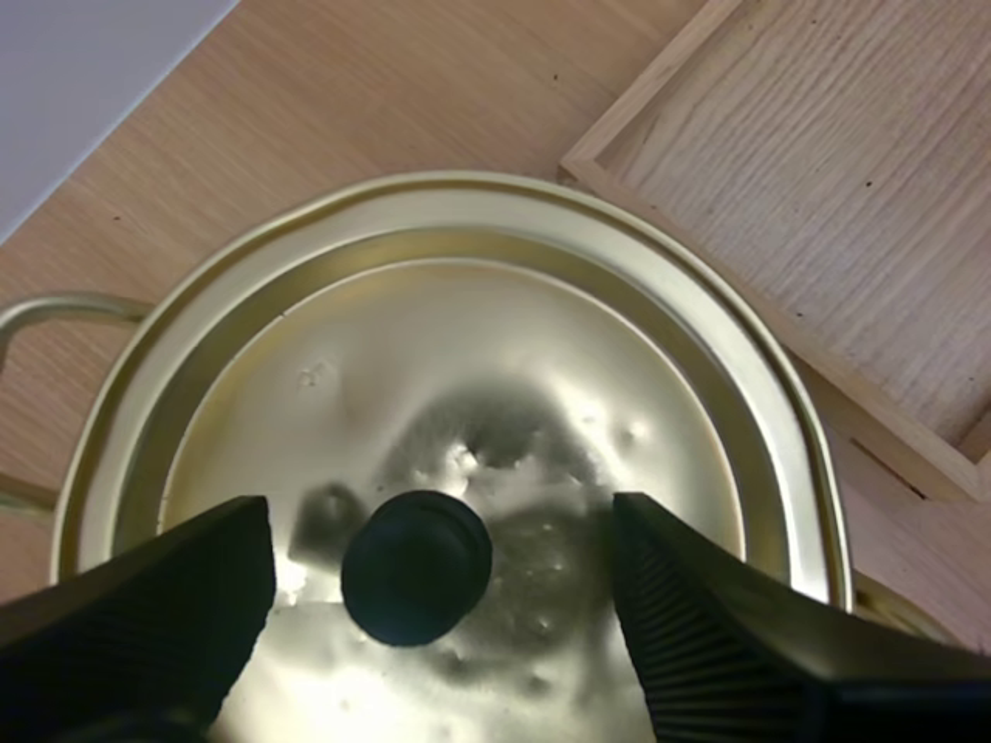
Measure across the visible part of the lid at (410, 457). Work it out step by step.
Real size ≈ 16.4 cm
Endpoints: (74, 459), (827, 455)
Apparent size = √((827 - 74)² + (459 - 455)²) = 753 px
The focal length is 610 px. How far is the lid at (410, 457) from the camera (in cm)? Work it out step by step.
Depth = focal length · real size / apparent size = 610 · 16.4 / 753 = 13.3 cm
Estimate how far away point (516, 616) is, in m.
0.124
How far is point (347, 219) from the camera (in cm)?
13.8
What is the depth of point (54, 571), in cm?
12.8
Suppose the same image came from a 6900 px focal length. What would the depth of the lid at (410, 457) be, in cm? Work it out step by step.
Depth = focal length · real size / apparent size = 6900 · 16.4 / 753 = 150.3 cm
